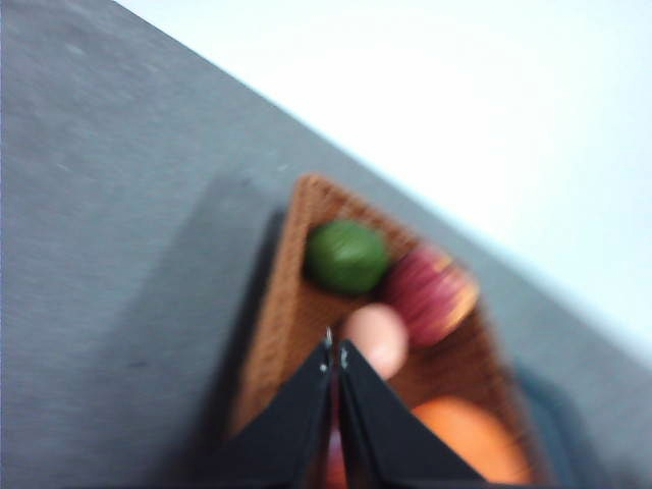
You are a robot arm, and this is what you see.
Let me know the depth of the surface at <556, 84>. Report lengths in cm. Reply in plain English. In this image, the depth of the surface at <556, 84> is roughly 67.8 centimetres.
What is the distance between the camera and the surface at <613, 288> in cm? Reply in plain English. The surface at <613, 288> lies at roughly 86.4 centimetres from the camera.
Who's farther from the camera here, the surface at <92, 112> or the surface at <626, 34>? Reply in plain English. Between the surface at <92, 112> and the surface at <626, 34>, the greater distance from the camera belongs to the surface at <626, 34>.
So how far is the surface at <391, 223> from the surface at <92, 112> in cm? Reply in plain English. From the surface at <391, 223> to the surface at <92, 112> it is 27.7 centimetres.
